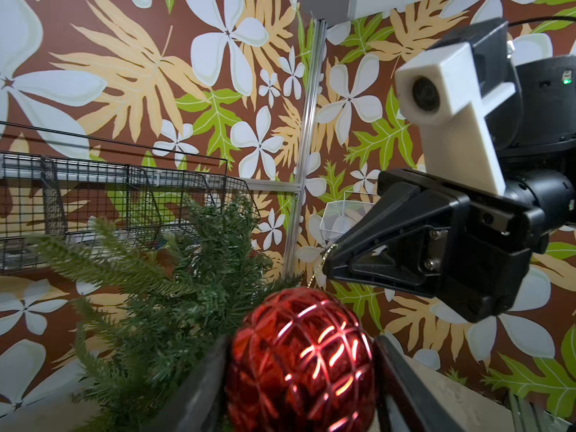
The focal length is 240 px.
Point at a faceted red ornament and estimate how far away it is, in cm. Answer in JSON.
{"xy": [300, 369], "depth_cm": 6.8}
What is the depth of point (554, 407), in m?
0.57
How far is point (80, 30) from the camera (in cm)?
38.8
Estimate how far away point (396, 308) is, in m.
0.77
